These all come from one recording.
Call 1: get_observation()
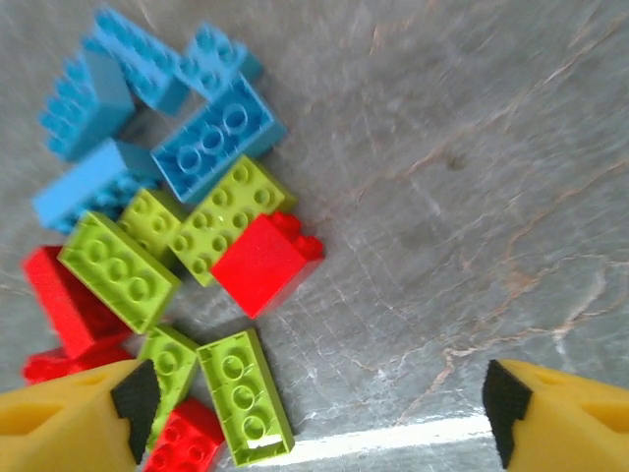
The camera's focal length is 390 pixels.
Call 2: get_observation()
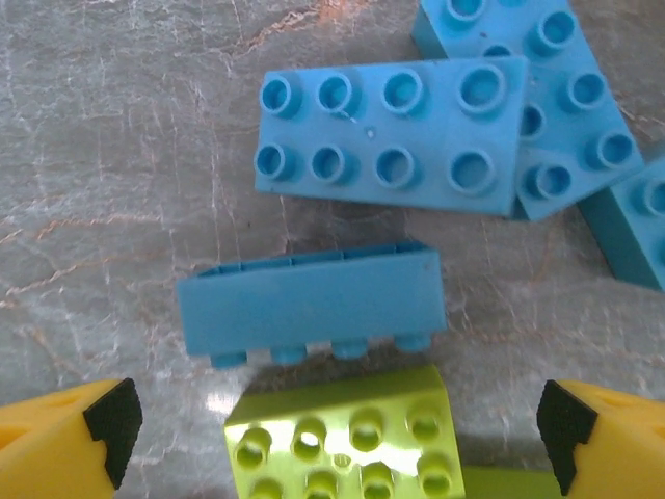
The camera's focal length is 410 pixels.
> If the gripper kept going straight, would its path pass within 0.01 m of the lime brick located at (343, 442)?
no
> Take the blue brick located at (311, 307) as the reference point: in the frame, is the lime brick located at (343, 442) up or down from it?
down
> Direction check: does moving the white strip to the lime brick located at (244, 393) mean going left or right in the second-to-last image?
left
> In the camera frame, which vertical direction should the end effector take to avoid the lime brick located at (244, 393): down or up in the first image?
up
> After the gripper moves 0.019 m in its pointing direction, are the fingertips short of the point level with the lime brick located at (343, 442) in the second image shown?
no
